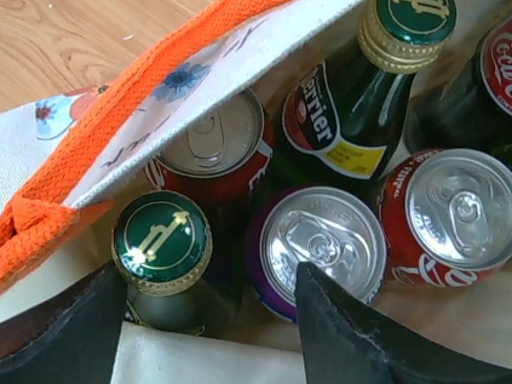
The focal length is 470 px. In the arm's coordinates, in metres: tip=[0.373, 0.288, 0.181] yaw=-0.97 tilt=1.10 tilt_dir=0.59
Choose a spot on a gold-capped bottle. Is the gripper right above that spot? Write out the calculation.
Gold-capped bottle: pixel (161, 242)
Going straight down, the gripper lands at: (209, 273)
Error right in the image ≈ -0.014 m
Error up in the image ≈ 0.007 m
Image right, in the arm's axes = (cos(yaw), sin(yaw)) = (cos(-0.97), sin(-0.97)) = (0.565, -0.825)
Image up, in the arm's axes = (-sin(yaw), cos(yaw)) = (0.825, 0.565)
Move = error right * image right + error up * image up = -0.014 * (0.565, -0.825) + 0.007 * (0.825, 0.565) = (-0.002, 0.016) m
New position = tip + move = (0.373, 0.288) + (-0.002, 0.016) = (0.371, 0.304) m
Length of the move = sqrt((-0.002)^2 + 0.016^2) = 0.016 m
Lined up (within 0.02 m)? 0.016 < 0.02, so yes
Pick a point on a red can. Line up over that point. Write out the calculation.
Red can: pixel (206, 142)
Going straight down, the gripper lands at: (209, 273)
Error right in the image ≈ -0.004 m
Error up in the image ≈ 0.061 m
Image right, in the arm's axes = (cos(yaw), sin(yaw)) = (cos(-0.97), sin(-0.97)) = (0.565, -0.825)
Image up, in the arm's axes = (-sin(yaw), cos(yaw)) = (0.825, 0.565)
Move = error right * image right + error up * image up = -0.004 * (0.565, -0.825) + 0.061 * (0.825, 0.565) = (0.048, 0.038) m
New position = tip + move = (0.373, 0.288) + (0.048, 0.038) = (0.421, 0.326) m
Length of the move = sqrt(0.048^2 + 0.038^2) = 0.061 m
Already lined up (within 0.02 m)? 0.061 >= 0.02, so no
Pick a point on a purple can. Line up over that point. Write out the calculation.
Purple can: pixel (321, 241)
Going straight down, the gripper lands at: (209, 273)
Error right in the image ≈ 0.046 m
Error up in the image ≈ 0.019 m
Image right, in the arm's axes = (cos(yaw), sin(yaw)) = (cos(-0.97), sin(-0.97)) = (0.565, -0.825)
Image up, in the arm's axes = (-sin(yaw), cos(yaw)) = (0.825, 0.565)
Move = error right * image right + error up * image up = 0.046 * (0.565, -0.825) + 0.019 * (0.825, 0.565) = (0.042, -0.027) m
New position = tip + move = (0.373, 0.288) + (0.042, -0.027) = (0.415, 0.261) m
Length of the move = sqrt(0.042^2 + (-0.027)^2) = 0.050 m
Already lined up (within 0.02 m)? 0.050 >= 0.02, so no
